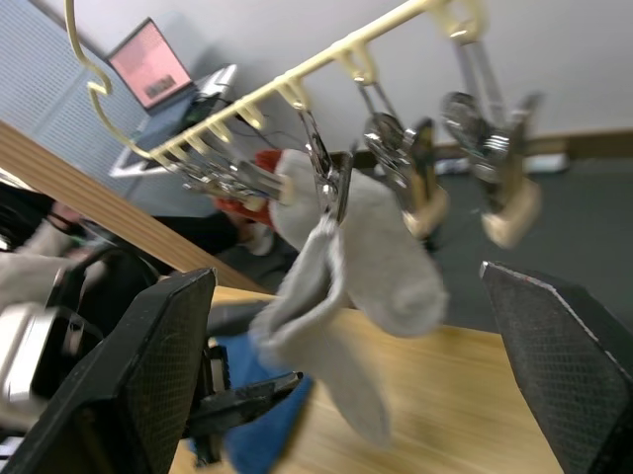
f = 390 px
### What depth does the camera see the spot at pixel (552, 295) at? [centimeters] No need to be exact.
About 8 centimeters from the camera.

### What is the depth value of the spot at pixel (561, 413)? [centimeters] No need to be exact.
7 centimeters.

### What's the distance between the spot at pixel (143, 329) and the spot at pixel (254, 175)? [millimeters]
203 millimeters

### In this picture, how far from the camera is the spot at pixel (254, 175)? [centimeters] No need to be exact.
It's about 26 centimeters away.

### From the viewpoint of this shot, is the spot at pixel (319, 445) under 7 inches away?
No

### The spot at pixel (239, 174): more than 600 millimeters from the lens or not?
No

